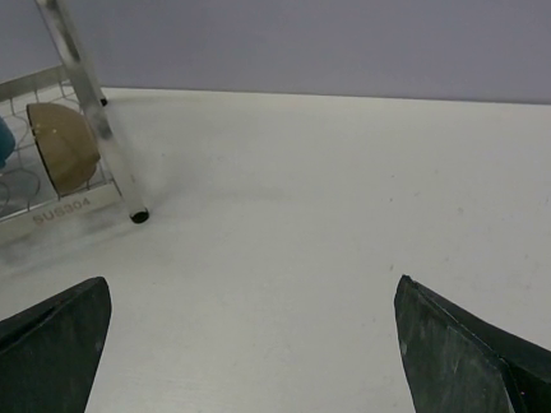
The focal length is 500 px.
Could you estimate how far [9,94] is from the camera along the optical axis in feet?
2.40

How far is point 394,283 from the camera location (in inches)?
21.24

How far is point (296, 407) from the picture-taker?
462 mm

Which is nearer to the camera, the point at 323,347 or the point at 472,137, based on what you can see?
the point at 323,347

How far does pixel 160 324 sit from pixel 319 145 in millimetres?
320

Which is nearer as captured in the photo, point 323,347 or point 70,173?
point 323,347

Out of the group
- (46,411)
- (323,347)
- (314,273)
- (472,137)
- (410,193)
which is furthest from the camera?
(472,137)

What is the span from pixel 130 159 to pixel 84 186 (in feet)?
0.38

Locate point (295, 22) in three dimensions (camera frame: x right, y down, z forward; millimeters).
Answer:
(26, -247, 685)

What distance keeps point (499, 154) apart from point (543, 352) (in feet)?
2.02

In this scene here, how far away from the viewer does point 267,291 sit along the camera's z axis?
21.53 inches

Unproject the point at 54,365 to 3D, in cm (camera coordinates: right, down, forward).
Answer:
(-5.0, 3.6, 11.0)

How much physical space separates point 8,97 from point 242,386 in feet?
1.81

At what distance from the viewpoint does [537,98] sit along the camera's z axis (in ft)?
2.31

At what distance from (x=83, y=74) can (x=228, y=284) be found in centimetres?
26.6

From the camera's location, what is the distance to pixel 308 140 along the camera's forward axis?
27.46 inches

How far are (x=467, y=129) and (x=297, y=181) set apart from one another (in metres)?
0.24

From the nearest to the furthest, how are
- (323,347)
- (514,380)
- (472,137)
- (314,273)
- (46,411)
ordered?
(514,380), (46,411), (323,347), (314,273), (472,137)

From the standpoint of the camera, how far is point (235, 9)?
68.6 cm

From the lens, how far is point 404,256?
560 mm

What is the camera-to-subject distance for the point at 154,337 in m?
0.52

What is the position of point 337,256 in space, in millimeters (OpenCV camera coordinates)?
(70, 57, 568)

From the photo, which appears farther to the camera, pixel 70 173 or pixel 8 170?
pixel 8 170
